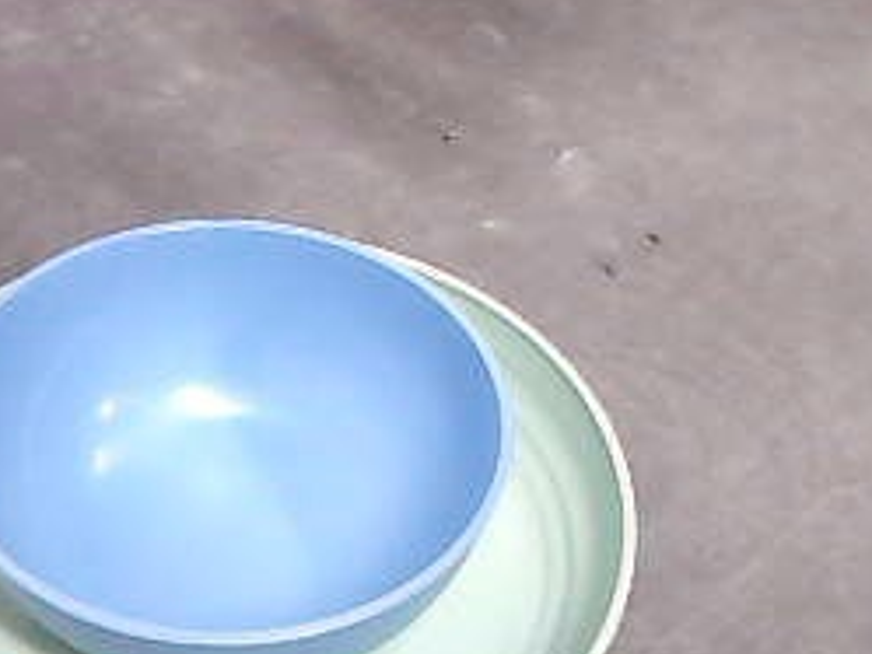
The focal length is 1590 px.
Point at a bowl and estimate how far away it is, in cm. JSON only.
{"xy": [215, 449], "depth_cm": 44.1}
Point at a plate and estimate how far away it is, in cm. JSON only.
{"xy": [530, 589], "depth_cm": 43.1}
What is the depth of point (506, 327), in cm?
47.8
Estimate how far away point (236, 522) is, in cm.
43.7
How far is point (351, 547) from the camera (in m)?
0.428
